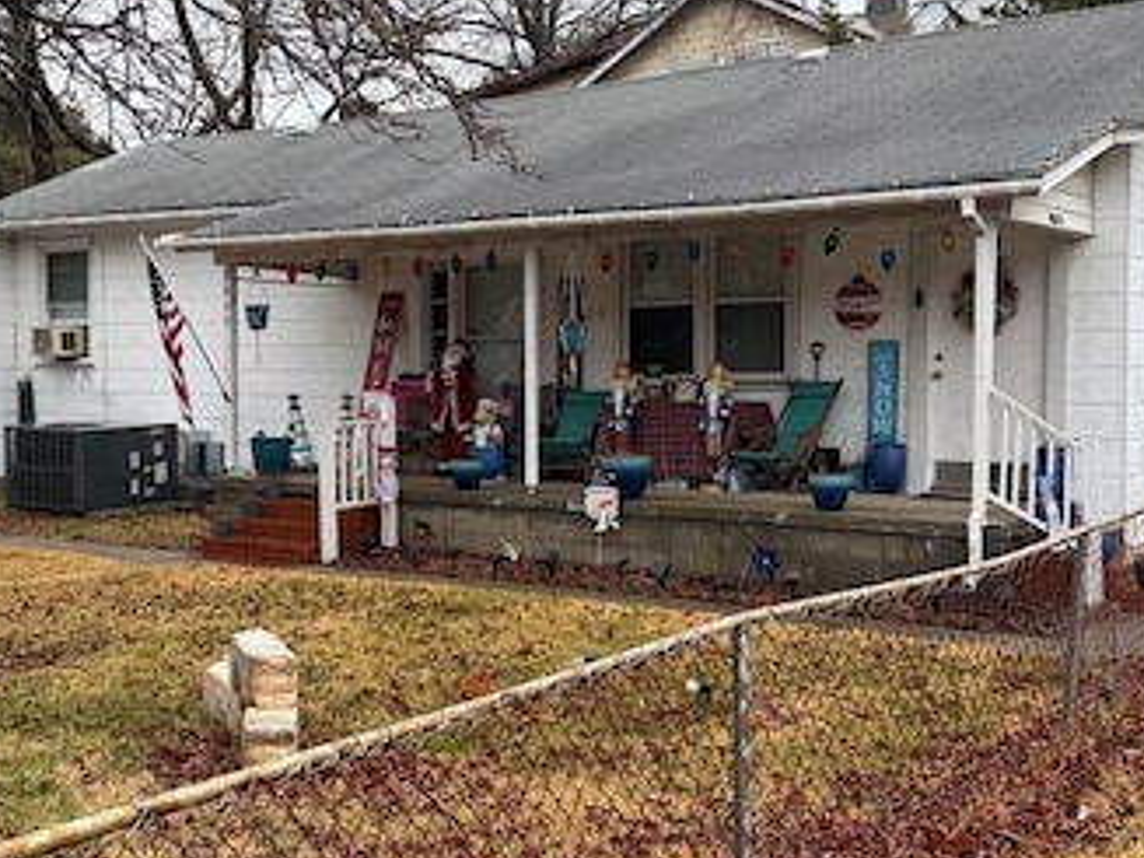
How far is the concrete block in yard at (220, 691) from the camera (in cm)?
614.6
